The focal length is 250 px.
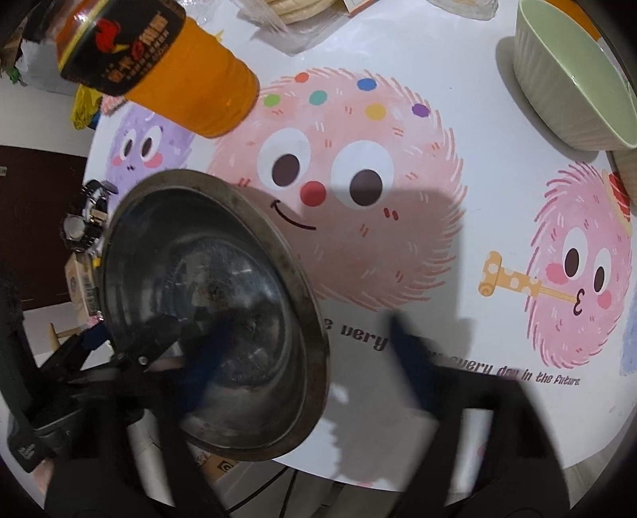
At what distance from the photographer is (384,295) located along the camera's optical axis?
0.384 ft

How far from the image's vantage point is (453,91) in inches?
3.85

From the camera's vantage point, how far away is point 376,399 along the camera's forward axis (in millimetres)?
118

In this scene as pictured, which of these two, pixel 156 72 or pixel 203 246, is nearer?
pixel 156 72

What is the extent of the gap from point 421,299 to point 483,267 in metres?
0.036

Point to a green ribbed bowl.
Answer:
(573,80)

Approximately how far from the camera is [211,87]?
0.114 m

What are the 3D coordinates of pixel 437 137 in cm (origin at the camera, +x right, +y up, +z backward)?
(6.7, 5.8, -10.4)

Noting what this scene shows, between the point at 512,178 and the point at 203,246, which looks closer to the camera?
the point at 512,178

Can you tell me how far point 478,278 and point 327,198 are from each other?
8.9cm

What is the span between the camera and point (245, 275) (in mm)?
142

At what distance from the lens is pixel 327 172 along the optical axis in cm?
12.6

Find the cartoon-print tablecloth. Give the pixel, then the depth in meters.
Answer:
[398, 287], 0.114 meters

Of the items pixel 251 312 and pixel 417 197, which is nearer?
pixel 417 197

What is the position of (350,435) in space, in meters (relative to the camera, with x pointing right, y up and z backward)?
(0.027, -0.119, -0.123)

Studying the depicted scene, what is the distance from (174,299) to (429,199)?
0.176 meters

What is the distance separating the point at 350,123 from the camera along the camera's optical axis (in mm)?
120

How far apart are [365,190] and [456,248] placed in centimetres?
5.4

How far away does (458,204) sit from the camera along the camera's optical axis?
0.335 ft
